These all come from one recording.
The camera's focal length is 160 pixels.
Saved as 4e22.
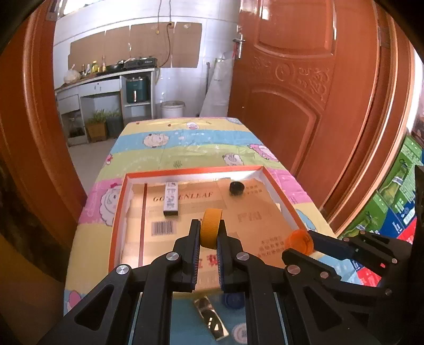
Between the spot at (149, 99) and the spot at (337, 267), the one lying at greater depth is the spot at (149, 99).
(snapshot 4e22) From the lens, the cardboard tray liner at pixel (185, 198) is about 30.9 cm away.
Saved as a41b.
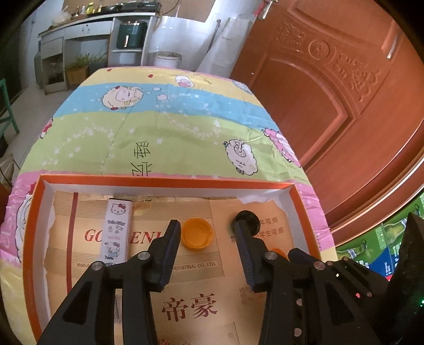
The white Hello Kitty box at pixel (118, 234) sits 12.0 cm from the camera.
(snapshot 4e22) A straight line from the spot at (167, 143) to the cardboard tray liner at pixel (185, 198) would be 24.1 cm long.
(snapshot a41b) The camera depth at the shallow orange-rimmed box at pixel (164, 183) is 14.9 cm.
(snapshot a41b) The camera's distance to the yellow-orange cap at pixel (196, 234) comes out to 14.7 cm.
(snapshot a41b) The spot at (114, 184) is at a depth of 13.5 cm.
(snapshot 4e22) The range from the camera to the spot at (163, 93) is 183.6 cm.
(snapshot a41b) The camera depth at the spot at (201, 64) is 118.9 cm.
